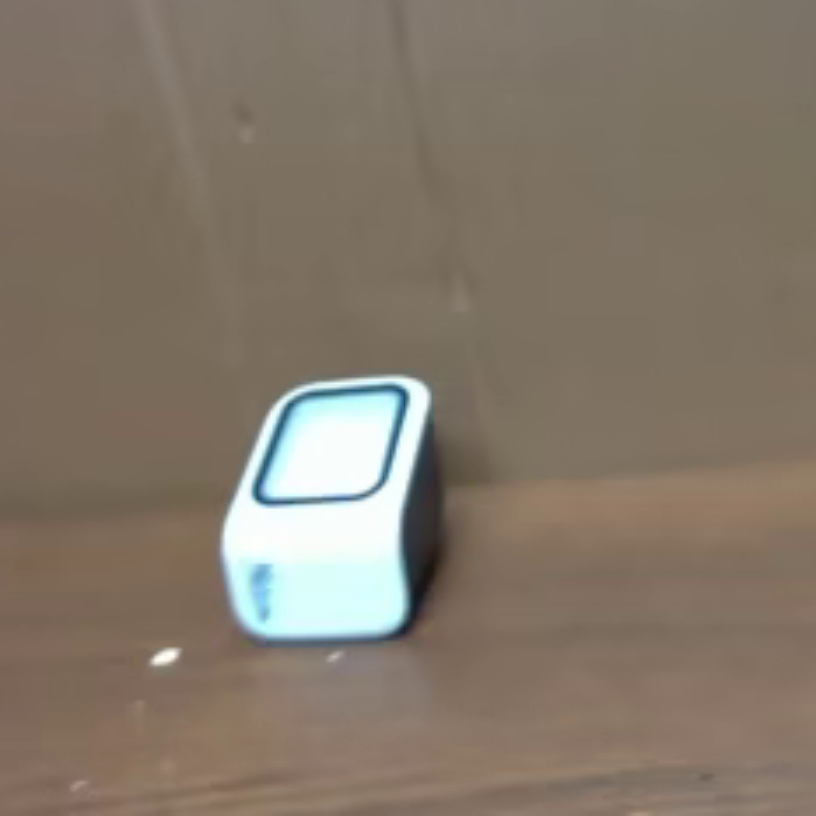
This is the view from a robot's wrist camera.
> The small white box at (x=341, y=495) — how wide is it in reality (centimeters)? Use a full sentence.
For the small white box at (x=341, y=495), the width is 10.2 centimeters.
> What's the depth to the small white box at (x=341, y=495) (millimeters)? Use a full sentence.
From the lens, the small white box at (x=341, y=495) is about 543 millimeters away.
